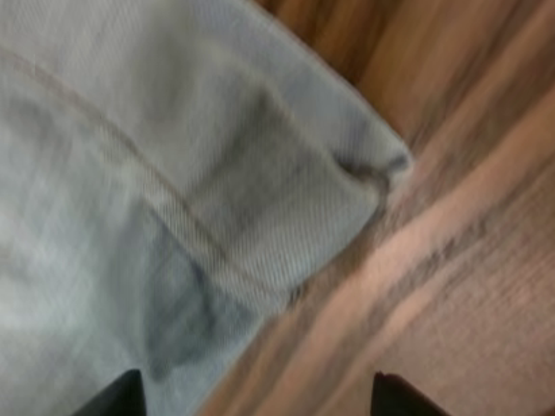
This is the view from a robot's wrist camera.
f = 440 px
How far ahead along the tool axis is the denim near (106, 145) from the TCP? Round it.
About 1 cm.
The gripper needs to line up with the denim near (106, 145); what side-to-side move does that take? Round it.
3 cm left, approximately.
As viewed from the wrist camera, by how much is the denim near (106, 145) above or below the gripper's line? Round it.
You need 5 cm up.
